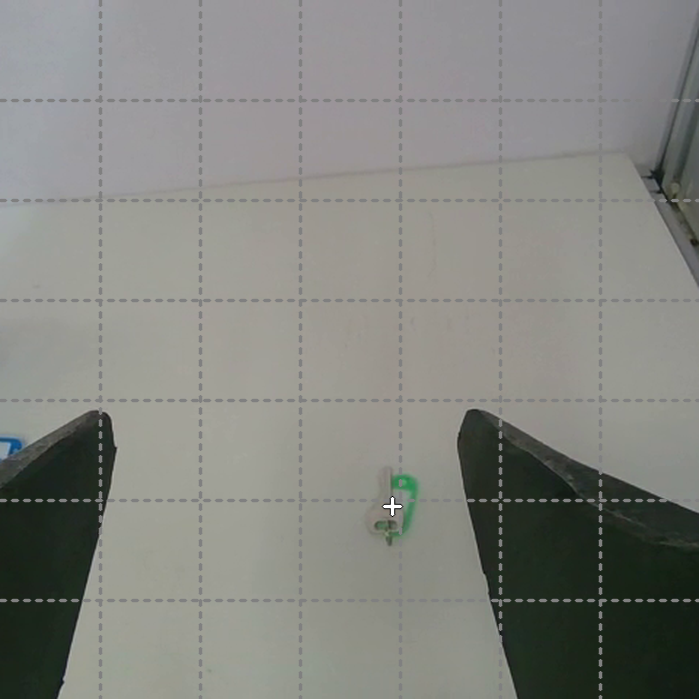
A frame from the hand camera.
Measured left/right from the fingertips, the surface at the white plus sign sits 7 centimeters right.
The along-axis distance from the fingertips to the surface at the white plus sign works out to 11 centimeters.
